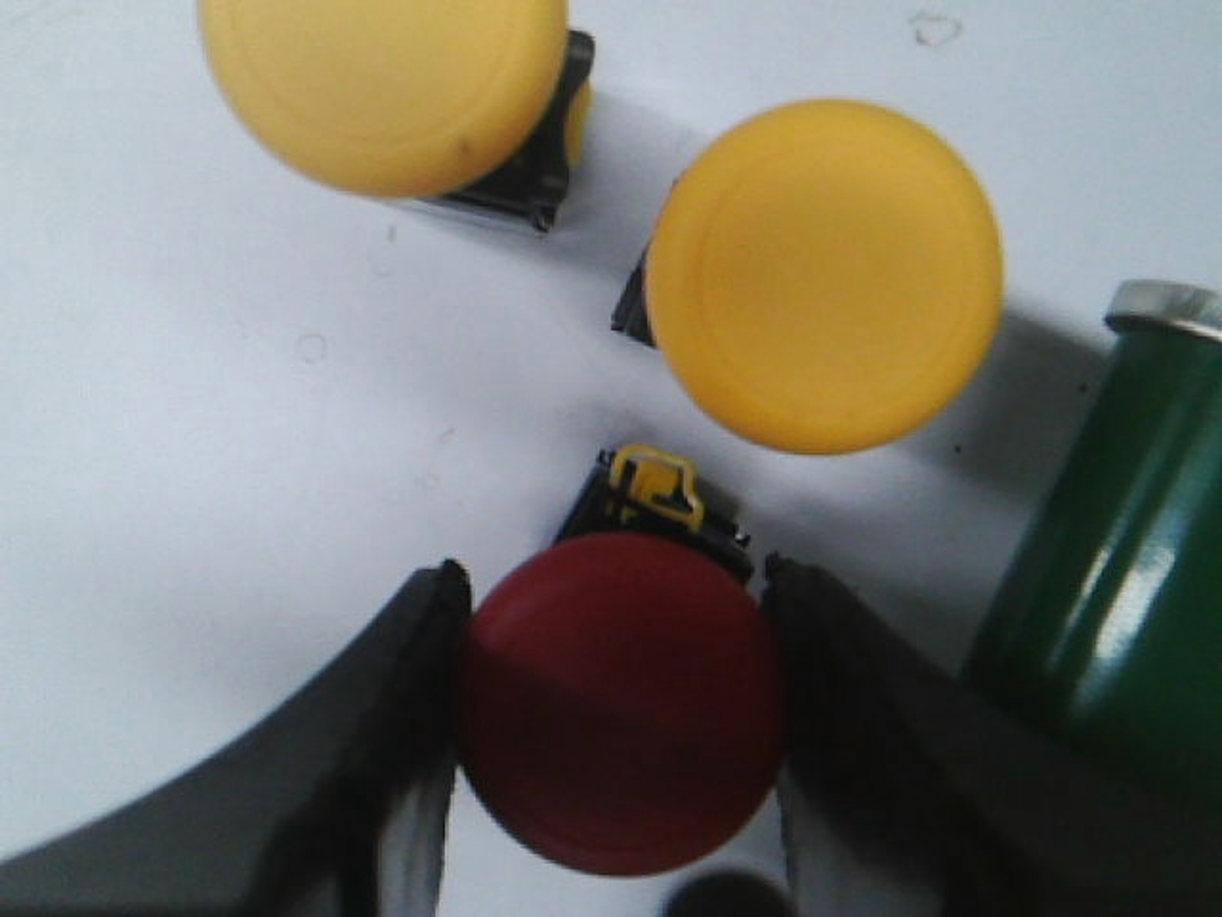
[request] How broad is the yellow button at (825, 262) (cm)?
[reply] 3.7 centimetres
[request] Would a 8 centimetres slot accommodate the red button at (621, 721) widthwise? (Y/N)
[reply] Y
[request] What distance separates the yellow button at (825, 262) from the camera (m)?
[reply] 0.099 metres
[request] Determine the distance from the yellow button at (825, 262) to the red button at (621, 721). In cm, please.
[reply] 5.6 centimetres
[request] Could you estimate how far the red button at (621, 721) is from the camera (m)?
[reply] 0.107 metres
